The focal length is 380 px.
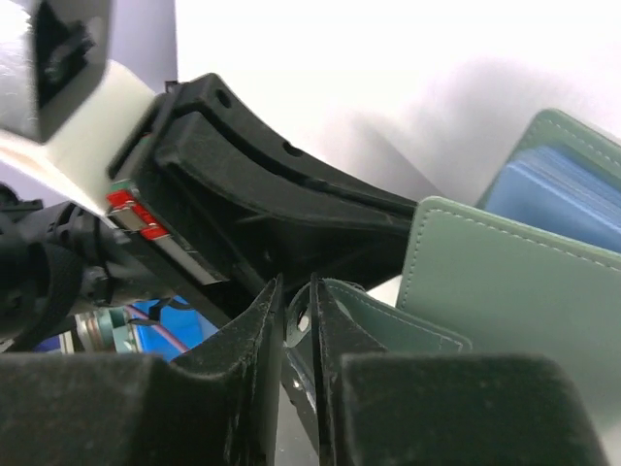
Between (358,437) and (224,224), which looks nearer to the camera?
(358,437)

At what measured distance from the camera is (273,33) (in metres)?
0.27

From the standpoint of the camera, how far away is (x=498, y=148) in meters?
0.14

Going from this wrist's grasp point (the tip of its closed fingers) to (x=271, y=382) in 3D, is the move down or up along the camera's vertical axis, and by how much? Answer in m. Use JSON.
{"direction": "down", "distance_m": 0.018}

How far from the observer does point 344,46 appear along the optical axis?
20.5cm

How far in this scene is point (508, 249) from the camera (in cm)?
9.8

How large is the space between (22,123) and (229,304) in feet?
0.30

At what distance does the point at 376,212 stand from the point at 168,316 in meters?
0.71

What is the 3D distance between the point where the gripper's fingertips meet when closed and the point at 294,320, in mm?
16

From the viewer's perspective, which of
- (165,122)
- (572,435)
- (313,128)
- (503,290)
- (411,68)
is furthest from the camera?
(313,128)

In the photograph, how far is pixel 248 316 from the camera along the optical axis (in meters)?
0.10

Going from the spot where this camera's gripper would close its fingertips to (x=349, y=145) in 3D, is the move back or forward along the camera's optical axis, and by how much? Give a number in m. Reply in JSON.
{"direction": "forward", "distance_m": 0.072}

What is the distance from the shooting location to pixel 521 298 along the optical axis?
10.3 cm

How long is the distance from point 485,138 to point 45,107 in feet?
0.47

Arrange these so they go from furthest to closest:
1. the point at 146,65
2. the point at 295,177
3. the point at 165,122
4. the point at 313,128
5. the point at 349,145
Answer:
the point at 146,65, the point at 313,128, the point at 349,145, the point at 295,177, the point at 165,122

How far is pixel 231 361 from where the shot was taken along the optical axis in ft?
0.24

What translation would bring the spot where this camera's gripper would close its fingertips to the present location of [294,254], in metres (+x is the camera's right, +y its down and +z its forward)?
(-0.002, -0.011, 0.011)

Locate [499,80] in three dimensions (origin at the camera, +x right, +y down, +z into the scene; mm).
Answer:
(67, -56, 136)

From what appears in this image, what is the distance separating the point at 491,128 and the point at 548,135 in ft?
0.07

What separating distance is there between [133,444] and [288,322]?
119 mm

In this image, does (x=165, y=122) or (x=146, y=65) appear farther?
(x=146, y=65)

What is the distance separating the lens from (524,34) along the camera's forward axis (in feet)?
0.41

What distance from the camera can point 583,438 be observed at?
0.096ft

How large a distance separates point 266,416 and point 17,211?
0.633 feet

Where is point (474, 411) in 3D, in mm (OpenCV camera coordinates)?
(13, 14, 31)

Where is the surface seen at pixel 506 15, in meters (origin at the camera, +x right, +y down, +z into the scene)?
(0.066, -0.075, 0.129)

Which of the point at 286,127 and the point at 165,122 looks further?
the point at 286,127
